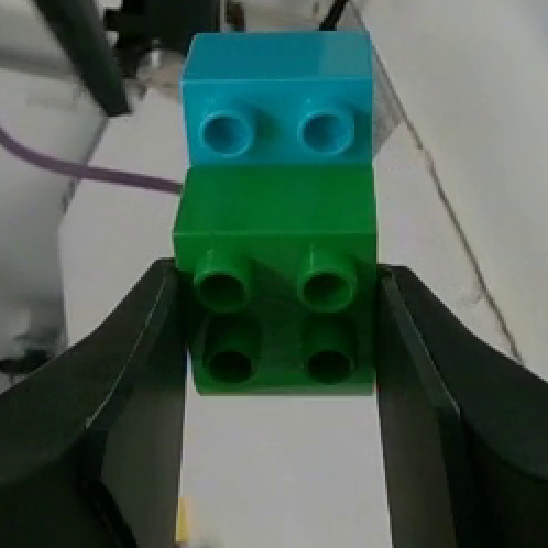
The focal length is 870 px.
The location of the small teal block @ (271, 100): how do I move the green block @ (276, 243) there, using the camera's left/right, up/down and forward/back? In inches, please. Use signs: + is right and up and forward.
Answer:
[0.0, 0.9, 0.4]
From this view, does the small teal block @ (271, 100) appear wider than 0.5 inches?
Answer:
Yes.
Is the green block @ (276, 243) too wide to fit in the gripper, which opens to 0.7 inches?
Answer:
Yes.
